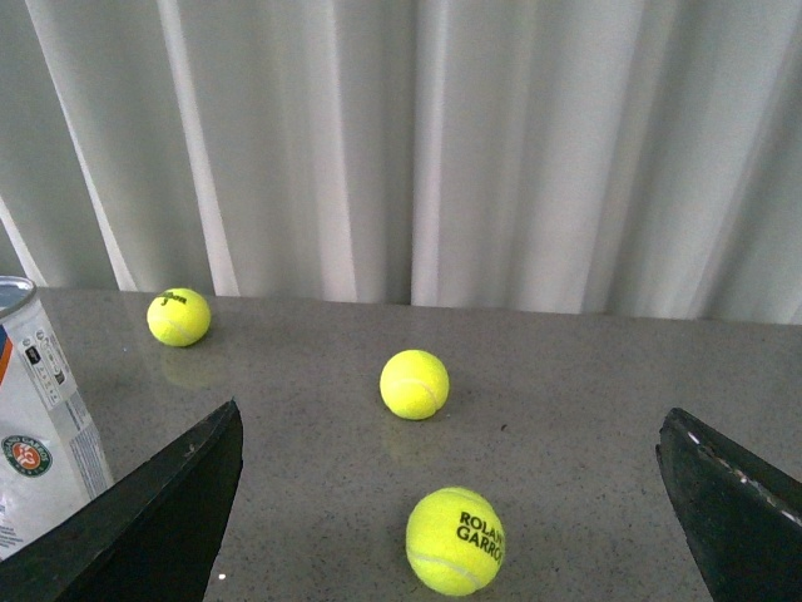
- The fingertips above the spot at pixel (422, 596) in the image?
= yes
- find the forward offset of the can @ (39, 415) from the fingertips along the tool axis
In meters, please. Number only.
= 0.127
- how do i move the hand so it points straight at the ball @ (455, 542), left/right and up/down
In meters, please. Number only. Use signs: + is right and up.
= +0.026, -0.221
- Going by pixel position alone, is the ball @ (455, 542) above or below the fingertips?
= below
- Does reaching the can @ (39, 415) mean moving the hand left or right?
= left
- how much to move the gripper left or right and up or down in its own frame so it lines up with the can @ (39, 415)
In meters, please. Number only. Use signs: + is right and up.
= -0.206, -0.117
